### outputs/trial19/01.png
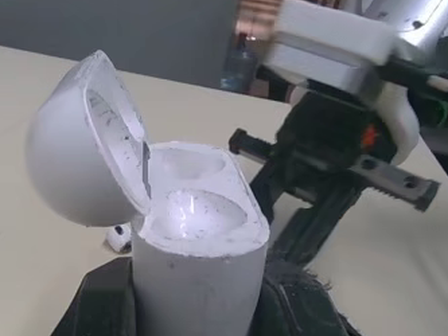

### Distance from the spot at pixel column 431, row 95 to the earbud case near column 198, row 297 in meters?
Roughly 0.171m.

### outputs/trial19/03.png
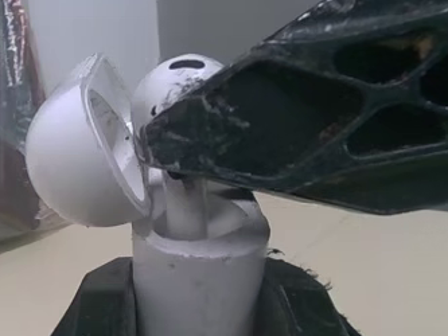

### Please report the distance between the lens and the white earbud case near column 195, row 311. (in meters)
Roughly 0.074m.

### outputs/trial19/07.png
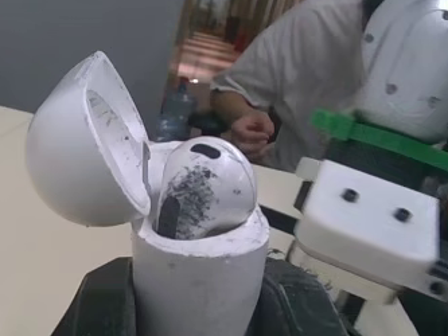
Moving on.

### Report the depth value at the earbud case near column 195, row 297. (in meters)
Roughly 0.072m.

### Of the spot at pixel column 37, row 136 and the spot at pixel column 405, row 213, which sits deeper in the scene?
The spot at pixel column 405, row 213.

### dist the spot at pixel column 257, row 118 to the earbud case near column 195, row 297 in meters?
Roughly 1.040m.

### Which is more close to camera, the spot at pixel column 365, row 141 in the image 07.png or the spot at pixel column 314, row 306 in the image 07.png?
The spot at pixel column 314, row 306 in the image 07.png.

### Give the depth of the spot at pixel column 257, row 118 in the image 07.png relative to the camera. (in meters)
Roughly 1.104m.

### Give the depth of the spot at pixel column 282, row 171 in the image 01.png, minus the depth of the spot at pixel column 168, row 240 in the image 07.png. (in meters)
0.201m.

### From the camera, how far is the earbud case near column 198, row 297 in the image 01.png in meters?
Roughly 0.073m.

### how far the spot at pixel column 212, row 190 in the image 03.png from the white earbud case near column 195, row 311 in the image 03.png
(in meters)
Roughly 0.017m.

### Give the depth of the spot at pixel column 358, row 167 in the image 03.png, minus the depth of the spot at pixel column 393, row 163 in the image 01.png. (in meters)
-0.209m.

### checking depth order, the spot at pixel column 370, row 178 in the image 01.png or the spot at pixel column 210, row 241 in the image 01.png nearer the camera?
The spot at pixel column 210, row 241 in the image 01.png.

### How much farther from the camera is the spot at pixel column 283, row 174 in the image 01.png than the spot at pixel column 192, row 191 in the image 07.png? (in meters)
0.200m.

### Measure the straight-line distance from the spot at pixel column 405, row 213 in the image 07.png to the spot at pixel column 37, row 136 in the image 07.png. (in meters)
Roughly 0.167m.

